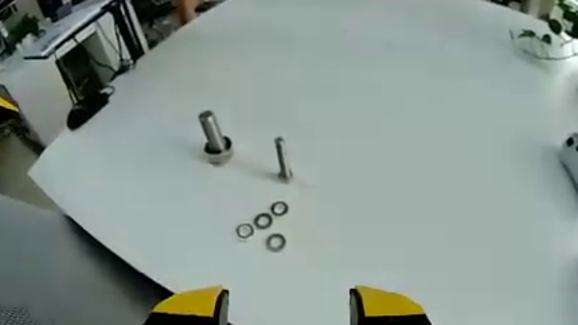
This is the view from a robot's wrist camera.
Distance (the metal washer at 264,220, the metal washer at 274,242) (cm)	3
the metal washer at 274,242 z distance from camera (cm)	27
